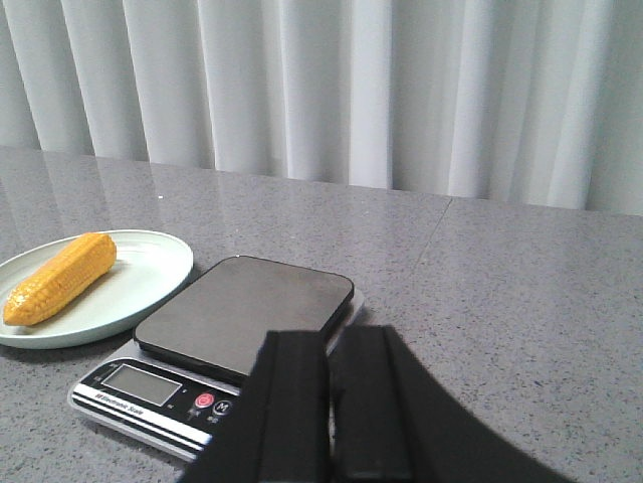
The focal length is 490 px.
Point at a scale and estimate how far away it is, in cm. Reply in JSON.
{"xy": [166, 387], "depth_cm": 33.9}
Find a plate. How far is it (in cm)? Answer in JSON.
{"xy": [153, 266], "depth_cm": 52.1}
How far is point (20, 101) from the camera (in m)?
1.012
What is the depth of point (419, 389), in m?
0.081
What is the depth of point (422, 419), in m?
0.073
